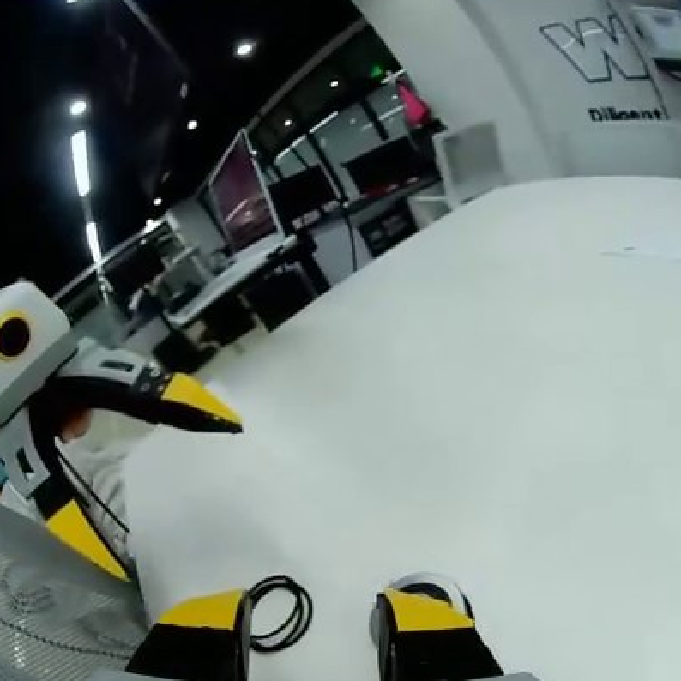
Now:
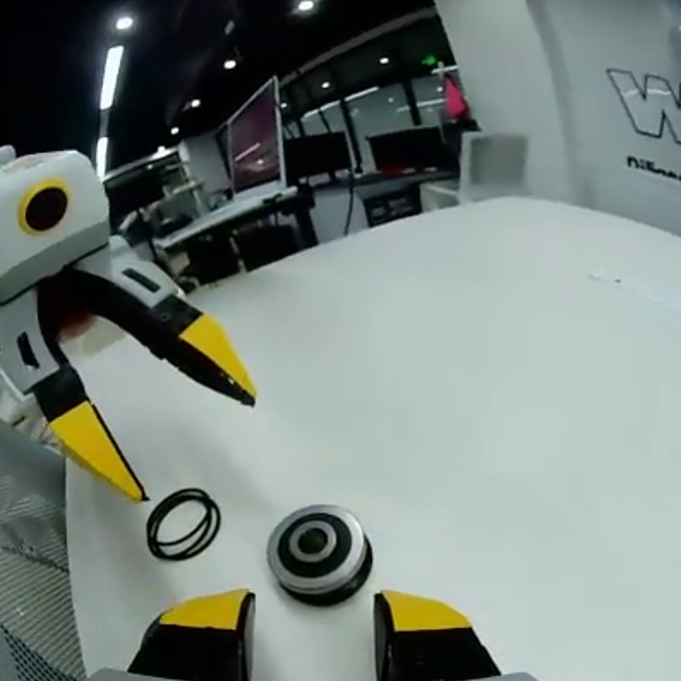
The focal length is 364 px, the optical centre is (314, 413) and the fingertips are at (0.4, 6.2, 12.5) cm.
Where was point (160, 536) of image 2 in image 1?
[254, 629]
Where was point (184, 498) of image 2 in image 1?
[269, 587]
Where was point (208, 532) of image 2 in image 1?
[302, 619]
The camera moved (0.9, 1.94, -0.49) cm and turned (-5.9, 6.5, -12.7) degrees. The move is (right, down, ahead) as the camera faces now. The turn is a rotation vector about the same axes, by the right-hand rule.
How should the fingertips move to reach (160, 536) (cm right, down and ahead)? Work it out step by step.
Same point in image 1: (254, 629)
Lens distortion: too large to triangulate
Depth ≈ 18.6 cm
Right of the camera ≈ -8.8 cm
Down from the camera ≈ 7.0 cm
From the fingertips = (right, down, depth) - fingertips = (-8.8, 7.0, 18.6) - (0.4, 6.2, 12.5) = (-9.2, 0.8, 6.1) cm
Would the fingertips close on that exact spot? no
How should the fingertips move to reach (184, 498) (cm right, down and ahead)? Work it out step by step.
Same point in image 1: (269, 587)
Lens distortion: too large to triangulate
Depth ≈ 20.3 cm
Right of the camera ≈ -7.8 cm
Down from the camera ≈ 5.1 cm
From the fingertips = (right, down, depth) - fingertips = (-7.8, 5.1, 20.3) - (0.4, 6.2, 12.5) = (-8.2, -1.1, 7.8) cm
Would the fingertips close on that exact spot? no
